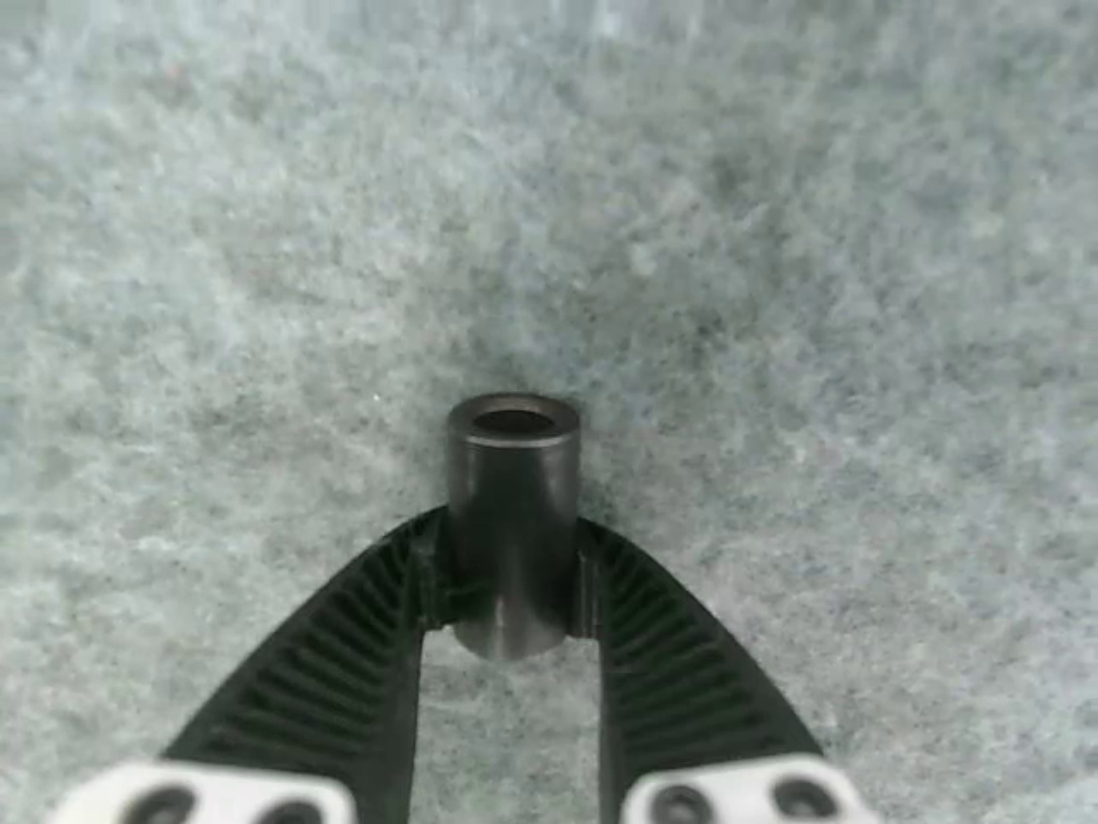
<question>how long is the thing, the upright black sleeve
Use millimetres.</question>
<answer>39 millimetres</answer>
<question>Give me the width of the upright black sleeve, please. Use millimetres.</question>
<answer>18 millimetres</answer>
